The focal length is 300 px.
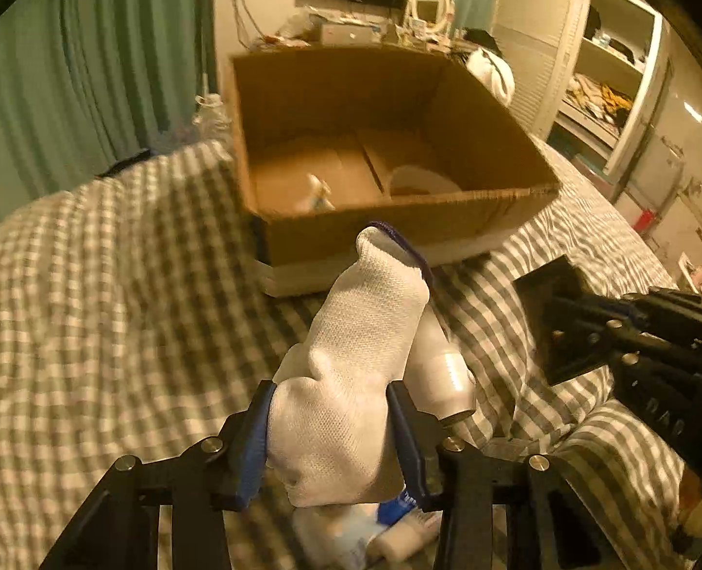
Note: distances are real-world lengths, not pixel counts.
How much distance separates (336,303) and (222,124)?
1.48m

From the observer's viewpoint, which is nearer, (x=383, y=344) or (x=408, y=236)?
(x=383, y=344)

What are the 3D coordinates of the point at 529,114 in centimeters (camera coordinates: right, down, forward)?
(154.6, -149.7, 192.4)

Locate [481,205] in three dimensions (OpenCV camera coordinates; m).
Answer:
(0.076, -0.047, 0.157)

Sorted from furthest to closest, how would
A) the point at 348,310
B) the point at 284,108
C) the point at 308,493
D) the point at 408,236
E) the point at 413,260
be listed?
1. the point at 284,108
2. the point at 408,236
3. the point at 413,260
4. the point at 348,310
5. the point at 308,493

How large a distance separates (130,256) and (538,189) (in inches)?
12.66

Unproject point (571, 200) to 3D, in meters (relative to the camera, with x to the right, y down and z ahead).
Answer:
(0.380, -0.154, 0.397)

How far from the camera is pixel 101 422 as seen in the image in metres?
0.14

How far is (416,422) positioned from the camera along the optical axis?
81mm

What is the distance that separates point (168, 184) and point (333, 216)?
0.23m

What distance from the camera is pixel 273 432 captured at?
8.3cm

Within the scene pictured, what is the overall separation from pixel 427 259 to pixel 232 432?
17.2 cm

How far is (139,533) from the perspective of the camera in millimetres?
36

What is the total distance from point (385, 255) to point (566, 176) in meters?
0.59

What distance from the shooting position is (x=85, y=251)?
0.19m

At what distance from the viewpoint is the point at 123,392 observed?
15.6 cm

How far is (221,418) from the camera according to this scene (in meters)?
0.16

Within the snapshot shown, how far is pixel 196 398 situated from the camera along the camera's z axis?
164 mm

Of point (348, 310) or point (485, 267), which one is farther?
point (485, 267)

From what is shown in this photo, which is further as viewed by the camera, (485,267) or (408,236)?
(485,267)

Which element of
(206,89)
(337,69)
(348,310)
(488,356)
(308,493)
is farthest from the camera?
(206,89)

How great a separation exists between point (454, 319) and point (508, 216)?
91mm

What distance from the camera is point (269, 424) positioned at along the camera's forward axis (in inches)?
3.31
